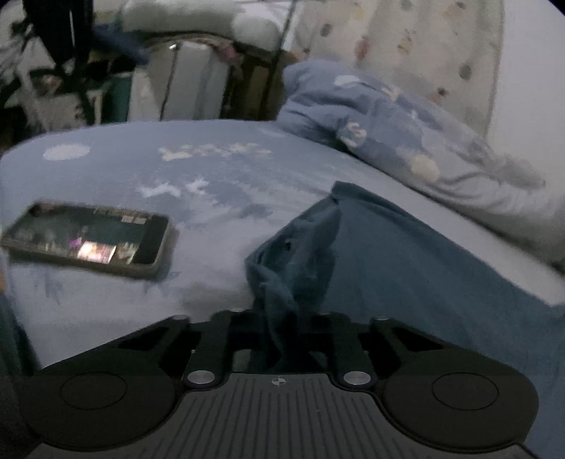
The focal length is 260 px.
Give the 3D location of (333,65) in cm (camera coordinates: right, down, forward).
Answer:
(17.9, -60.5, 78.3)

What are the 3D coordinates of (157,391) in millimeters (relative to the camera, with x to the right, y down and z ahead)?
(-28, 35, 47)

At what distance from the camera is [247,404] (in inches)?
1.85

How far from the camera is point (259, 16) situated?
0.84m

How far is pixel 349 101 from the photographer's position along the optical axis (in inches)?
27.45

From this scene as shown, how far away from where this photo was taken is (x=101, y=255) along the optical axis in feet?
0.49

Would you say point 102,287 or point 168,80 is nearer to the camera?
point 102,287

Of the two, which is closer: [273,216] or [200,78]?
[273,216]

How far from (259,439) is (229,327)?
1.86 inches

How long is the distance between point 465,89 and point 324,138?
2.749 feet

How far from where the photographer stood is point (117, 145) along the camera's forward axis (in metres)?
0.36

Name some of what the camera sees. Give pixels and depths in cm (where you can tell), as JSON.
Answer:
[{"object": "phone", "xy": [88, 243], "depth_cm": 15.4}, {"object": "dark blue garment", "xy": [406, 268]}, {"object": "bed", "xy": [212, 183], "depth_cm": 32.0}]

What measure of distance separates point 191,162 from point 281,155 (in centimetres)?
22.4

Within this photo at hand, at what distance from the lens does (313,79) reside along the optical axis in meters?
0.78

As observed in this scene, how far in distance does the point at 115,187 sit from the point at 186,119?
2.731 ft

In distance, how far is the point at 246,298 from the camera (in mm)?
170

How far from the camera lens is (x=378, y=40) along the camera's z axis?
0.99 meters

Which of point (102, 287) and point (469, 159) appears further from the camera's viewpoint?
point (469, 159)
